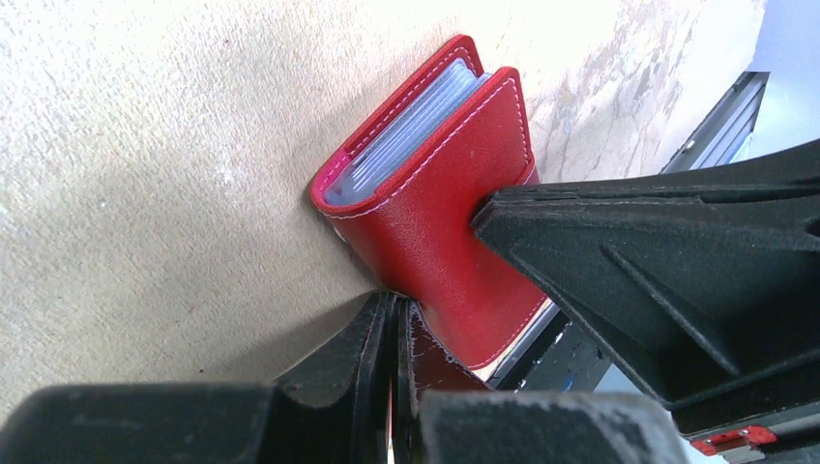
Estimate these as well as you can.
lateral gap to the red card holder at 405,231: Right: 0.2in.
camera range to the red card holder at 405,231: 4.6in.
